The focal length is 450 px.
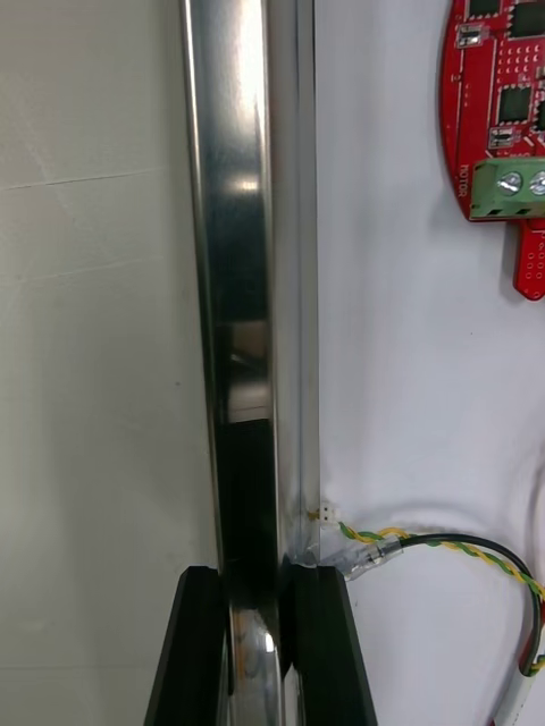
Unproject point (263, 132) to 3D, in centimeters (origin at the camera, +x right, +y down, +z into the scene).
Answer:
(0.0, -3.4, 6.5)

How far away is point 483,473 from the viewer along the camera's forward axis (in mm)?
109

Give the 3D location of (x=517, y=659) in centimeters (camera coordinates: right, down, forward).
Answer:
(7.4, 8.6, 12.8)

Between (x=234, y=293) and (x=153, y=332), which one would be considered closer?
(x=234, y=293)

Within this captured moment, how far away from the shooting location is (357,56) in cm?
8.3

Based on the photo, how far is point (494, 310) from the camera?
9.8 centimetres

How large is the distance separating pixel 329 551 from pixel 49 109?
0.389 feet

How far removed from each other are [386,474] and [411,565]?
2.9cm

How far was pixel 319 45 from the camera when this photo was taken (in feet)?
0.272

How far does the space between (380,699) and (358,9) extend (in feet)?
0.572

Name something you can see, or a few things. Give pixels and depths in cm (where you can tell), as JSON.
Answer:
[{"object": "twisted cable", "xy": [487, 556]}, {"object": "metal tray", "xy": [234, 283], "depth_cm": 7.1}]

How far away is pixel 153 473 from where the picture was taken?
0.111 meters

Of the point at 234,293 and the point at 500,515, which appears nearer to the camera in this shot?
the point at 234,293

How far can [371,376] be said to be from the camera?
0.335 ft

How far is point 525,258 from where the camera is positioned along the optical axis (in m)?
0.091

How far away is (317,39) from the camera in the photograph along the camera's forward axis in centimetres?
8.2

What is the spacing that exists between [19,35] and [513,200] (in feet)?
0.311

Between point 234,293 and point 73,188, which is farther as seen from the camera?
point 73,188
